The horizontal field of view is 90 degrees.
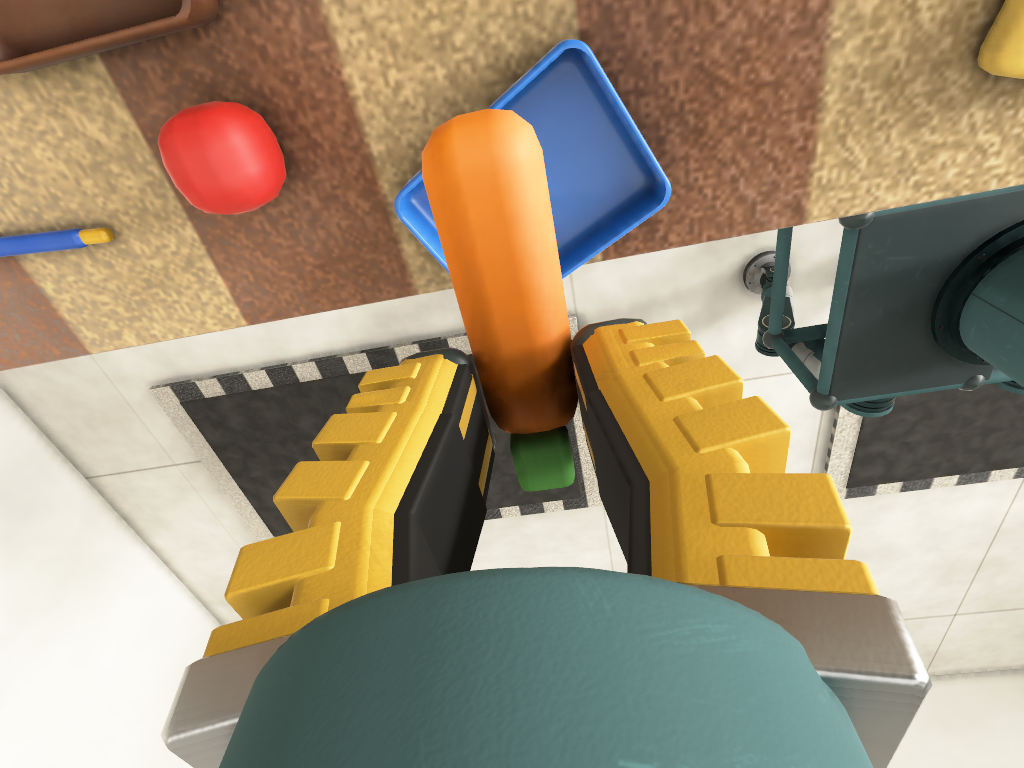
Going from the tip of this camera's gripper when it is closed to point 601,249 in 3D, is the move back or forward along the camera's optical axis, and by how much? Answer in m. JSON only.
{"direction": "forward", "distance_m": 0.157}

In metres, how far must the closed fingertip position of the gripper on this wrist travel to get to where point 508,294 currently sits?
0.030

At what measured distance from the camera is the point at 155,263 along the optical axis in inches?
12.40

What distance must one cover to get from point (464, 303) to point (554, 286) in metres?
0.020

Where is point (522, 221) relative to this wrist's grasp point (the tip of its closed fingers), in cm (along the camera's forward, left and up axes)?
(-2.1, 0.2, 3.9)

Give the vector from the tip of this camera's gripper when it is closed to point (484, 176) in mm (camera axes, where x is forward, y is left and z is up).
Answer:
(-26, 9, 45)

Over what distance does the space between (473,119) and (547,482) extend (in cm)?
8.5

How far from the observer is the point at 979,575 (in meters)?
1.726

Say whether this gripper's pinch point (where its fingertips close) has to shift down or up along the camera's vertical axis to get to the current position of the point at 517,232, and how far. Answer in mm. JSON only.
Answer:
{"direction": "up", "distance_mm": 37}

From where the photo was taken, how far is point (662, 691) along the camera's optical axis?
37mm

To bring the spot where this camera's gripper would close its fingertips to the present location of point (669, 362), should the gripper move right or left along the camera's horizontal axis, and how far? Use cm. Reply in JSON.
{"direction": "right", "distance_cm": 2.6}

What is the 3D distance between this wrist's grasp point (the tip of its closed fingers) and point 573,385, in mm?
14

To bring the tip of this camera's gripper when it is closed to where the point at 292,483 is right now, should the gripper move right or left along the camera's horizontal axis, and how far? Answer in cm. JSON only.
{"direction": "left", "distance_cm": 4.2}

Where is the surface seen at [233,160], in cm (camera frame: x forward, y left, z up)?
(23.7, 12.9, 10.3)

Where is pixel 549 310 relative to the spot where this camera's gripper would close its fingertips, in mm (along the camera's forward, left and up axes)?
(-9, -4, 24)

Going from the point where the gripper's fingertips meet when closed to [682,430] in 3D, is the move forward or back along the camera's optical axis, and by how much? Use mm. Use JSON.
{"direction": "back", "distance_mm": 38}

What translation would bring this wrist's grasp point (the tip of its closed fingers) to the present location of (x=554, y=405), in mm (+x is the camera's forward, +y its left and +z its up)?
(4, -6, 3)

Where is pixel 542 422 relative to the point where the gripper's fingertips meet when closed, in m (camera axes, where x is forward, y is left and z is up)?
(0.006, -0.003, -0.001)

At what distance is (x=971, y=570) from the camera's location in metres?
1.711
